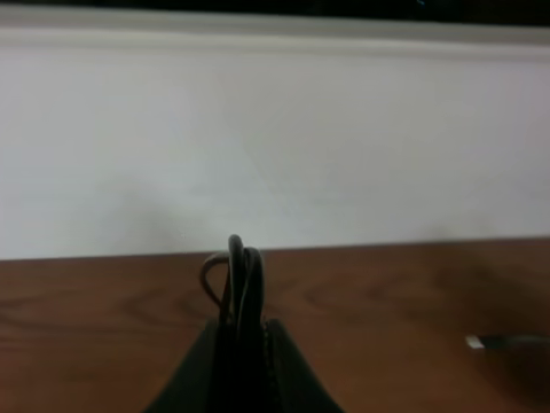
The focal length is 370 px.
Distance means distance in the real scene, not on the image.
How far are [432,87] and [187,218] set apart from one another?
1.310ft

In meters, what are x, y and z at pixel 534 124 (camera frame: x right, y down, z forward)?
(0.389, -0.124, 0.590)

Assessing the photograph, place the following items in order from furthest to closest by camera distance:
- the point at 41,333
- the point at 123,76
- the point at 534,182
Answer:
the point at 534,182 → the point at 41,333 → the point at 123,76

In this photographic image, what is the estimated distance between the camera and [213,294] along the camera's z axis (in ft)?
1.908

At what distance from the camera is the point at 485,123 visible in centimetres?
57.0

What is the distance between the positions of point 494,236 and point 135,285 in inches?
27.18

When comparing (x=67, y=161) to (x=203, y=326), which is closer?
(x=67, y=161)

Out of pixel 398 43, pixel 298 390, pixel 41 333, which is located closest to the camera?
pixel 298 390

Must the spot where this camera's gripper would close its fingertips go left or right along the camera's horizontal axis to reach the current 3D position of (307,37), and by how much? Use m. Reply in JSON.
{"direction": "right", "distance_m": 0.045}

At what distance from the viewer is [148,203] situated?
55.5cm

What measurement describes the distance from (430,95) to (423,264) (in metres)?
0.324

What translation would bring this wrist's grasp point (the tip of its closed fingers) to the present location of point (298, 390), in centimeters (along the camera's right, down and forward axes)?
(1.3, -0.4, -3.4)

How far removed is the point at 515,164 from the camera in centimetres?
64.4

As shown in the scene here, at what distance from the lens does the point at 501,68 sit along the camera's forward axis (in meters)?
0.509

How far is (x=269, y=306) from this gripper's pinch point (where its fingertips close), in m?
0.515

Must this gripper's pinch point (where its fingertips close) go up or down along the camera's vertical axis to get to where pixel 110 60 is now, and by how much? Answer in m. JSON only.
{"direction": "up", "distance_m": 0.199}

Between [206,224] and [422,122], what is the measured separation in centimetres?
35.9

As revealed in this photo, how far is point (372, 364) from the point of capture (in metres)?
0.551

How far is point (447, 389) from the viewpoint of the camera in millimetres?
542

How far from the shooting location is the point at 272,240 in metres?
0.663

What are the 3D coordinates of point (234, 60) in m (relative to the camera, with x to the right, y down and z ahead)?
(-0.048, -0.170, 0.431)

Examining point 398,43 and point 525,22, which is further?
point 525,22

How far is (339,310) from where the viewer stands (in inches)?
24.04

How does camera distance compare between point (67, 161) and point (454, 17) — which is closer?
point (67, 161)

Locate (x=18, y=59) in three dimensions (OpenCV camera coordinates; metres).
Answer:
(-0.283, -0.163, 0.386)

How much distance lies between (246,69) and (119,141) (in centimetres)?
19.2

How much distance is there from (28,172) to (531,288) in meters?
0.848
